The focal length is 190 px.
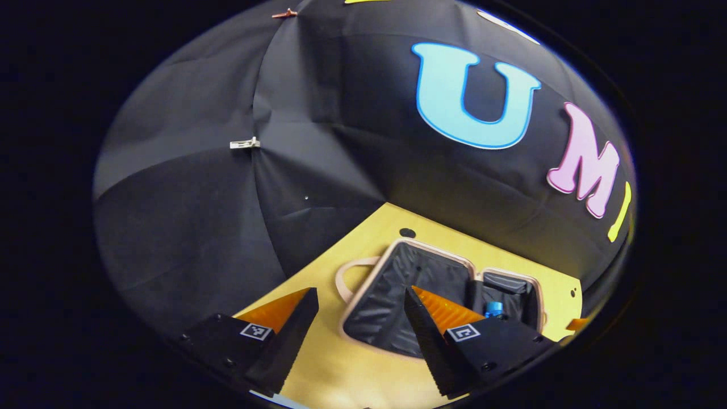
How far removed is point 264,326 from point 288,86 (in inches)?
26.21

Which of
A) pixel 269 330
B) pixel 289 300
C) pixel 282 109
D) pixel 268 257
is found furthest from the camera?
pixel 268 257

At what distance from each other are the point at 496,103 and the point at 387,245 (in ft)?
1.737

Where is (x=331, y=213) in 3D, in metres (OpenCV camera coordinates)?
(-0.122, 0.027, 0.684)

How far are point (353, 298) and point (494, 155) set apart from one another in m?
0.500

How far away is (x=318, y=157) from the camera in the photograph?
583mm

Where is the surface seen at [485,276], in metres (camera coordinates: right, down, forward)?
(0.318, 0.203, 0.362)

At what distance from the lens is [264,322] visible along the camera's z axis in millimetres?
78

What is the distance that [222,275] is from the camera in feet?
1.504

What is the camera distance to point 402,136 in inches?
18.78

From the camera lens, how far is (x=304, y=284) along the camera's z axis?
13.57 inches

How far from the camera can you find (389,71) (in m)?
0.355

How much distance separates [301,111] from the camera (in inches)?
19.71

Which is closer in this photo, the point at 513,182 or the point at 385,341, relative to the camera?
the point at 385,341

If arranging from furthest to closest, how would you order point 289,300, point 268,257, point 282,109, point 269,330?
point 268,257 → point 282,109 → point 289,300 → point 269,330

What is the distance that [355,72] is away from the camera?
39.9 cm

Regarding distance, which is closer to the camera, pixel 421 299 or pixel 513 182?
pixel 421 299

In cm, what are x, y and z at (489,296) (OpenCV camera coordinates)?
(32.9, 26.5, 33.5)

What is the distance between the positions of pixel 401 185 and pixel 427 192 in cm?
9.3

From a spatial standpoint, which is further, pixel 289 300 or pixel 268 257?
pixel 268 257

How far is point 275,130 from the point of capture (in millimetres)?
494

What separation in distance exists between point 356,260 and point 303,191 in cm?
35.8

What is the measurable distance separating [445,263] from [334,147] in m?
0.528
